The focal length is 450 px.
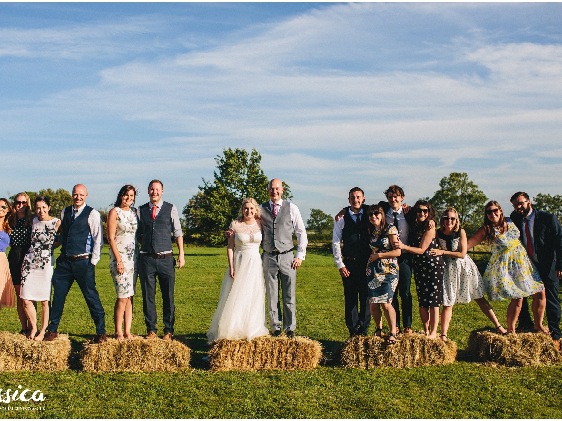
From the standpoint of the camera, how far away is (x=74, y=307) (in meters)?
11.5

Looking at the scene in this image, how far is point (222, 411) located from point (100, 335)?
2565 mm

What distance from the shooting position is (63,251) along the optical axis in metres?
6.41

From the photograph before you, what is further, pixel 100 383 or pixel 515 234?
pixel 515 234

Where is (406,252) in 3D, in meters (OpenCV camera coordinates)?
(1.80, 0.60, 6.59)

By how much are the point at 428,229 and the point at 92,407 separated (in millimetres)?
4774

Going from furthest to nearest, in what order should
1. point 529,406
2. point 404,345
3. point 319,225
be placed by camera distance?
1. point 319,225
2. point 404,345
3. point 529,406

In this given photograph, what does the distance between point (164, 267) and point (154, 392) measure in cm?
187

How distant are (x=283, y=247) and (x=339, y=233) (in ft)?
2.79

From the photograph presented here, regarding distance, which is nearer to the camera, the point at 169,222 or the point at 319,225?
the point at 169,222

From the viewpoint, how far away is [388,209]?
676cm

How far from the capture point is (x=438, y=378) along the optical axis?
5665 millimetres

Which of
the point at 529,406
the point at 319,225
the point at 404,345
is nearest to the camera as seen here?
the point at 529,406

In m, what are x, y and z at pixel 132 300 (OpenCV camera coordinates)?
(-2.23, 1.34, 6.73)

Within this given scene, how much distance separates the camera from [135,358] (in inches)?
233

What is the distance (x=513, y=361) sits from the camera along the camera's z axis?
620 centimetres

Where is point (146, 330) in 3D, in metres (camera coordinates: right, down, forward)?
(-2.56, 2.30, 8.60)

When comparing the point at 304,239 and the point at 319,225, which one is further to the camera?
the point at 319,225

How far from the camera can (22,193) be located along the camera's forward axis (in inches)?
263

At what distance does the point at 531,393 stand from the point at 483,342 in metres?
1.19

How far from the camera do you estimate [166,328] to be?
6721 mm

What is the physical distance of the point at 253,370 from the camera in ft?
19.5

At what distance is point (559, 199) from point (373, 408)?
5070 centimetres
